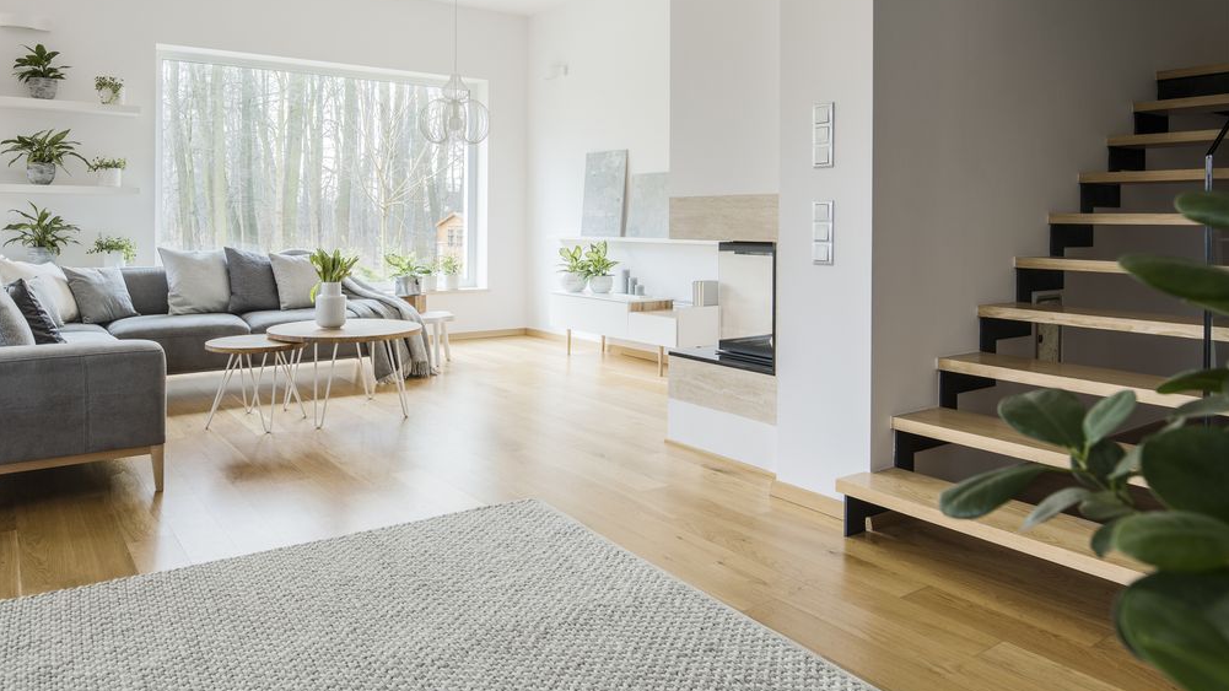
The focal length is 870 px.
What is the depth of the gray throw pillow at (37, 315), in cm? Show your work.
Endpoints: (17, 279), (53, 343)
Real size ≈ 33.3 cm
Size in the image = sqrt((53 - 17)^2 + (343 - 279)^2) = 73 px
Distance = focal length * real size / size in the image = 870 * 33.3 / 73 = 396.9 cm
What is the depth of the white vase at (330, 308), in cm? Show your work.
Endpoints: (330, 281), (330, 329)
Real size ≈ 26.1 cm
Size in the image = 329 - 281 = 48 px
Distance = focal length * real size / size in the image = 870 * 26.1 / 48 = 473.1 cm
